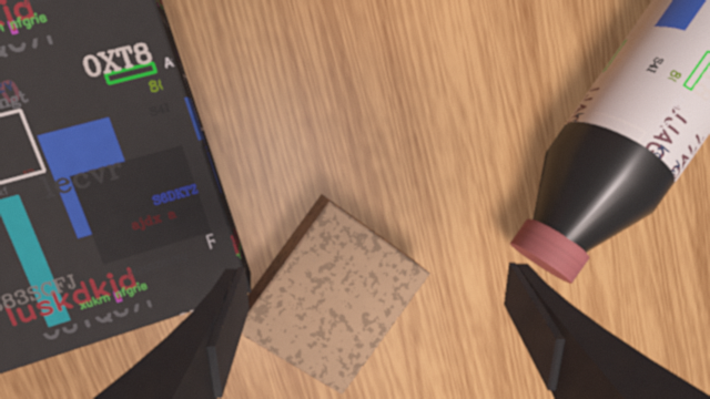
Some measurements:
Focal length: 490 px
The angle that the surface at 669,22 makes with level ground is 65 degrees.
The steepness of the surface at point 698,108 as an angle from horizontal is 1 degree.
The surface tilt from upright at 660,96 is 57 degrees.
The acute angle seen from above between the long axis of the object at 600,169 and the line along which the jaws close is 53 degrees.
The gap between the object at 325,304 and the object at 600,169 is 39mm.
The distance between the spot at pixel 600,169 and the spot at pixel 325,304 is 120mm.
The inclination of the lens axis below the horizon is 75 degrees.
